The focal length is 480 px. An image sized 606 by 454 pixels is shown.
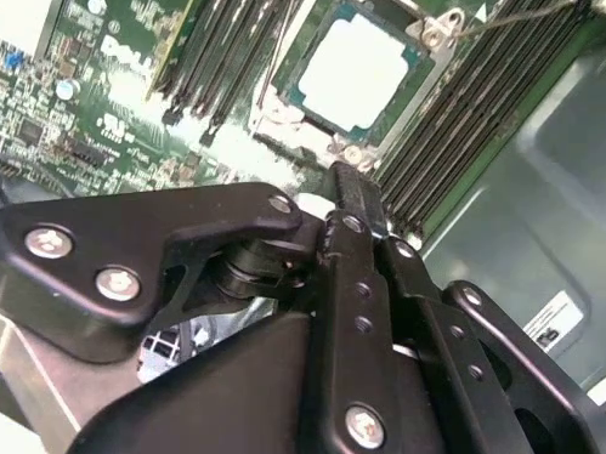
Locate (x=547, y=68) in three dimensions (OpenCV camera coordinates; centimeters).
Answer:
(12.4, -8.1, 23.8)

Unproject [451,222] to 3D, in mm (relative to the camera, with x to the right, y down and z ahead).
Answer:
(86, -3, 276)

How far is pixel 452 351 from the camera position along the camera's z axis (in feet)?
0.28

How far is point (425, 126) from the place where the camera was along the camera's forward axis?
253 mm

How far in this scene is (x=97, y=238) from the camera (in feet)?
0.25

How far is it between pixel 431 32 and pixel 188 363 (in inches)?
8.23

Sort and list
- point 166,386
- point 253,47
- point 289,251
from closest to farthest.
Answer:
1. point 166,386
2. point 289,251
3. point 253,47

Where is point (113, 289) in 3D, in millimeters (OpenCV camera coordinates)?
(-27, 9, 68)

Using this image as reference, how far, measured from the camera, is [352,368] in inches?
2.80

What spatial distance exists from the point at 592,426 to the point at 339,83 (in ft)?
0.62

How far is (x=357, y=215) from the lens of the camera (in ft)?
0.46

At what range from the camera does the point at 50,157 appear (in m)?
0.27

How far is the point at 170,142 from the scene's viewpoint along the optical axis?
10.38 inches

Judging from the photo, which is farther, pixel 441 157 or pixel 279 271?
pixel 441 157

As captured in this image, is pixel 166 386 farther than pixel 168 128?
No

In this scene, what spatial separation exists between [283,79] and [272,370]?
19.5cm

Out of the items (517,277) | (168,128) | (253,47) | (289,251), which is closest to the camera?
(289,251)

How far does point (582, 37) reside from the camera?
231 mm

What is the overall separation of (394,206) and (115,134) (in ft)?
0.52

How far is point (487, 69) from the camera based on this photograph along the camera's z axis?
23.8 cm

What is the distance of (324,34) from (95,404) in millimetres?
204

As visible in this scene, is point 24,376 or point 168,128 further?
point 168,128
